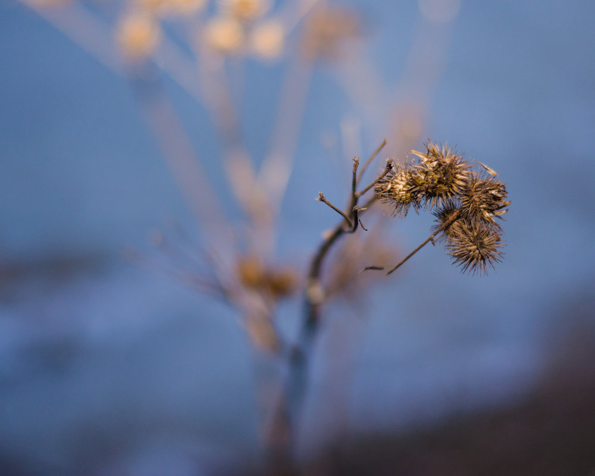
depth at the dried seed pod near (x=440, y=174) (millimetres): 180
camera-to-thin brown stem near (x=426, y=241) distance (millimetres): 184
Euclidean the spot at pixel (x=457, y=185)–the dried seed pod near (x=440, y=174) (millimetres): 7
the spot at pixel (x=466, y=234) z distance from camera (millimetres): 187
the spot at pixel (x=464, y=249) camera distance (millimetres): 186
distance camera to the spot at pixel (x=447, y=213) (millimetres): 188
